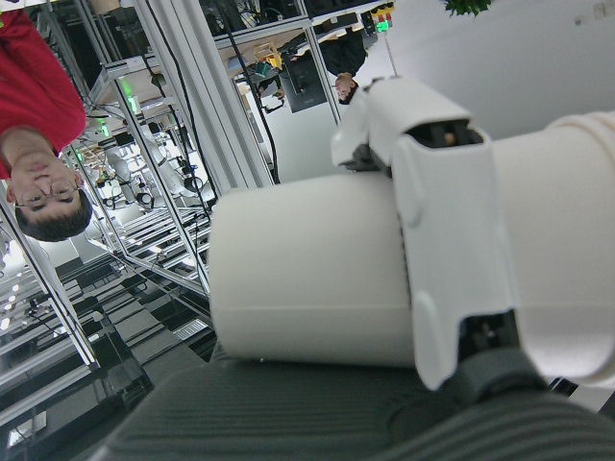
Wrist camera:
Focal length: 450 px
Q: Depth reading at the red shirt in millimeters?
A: Roughly 1245 millimeters from the viewpoint.
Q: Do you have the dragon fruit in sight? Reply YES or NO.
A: NO.
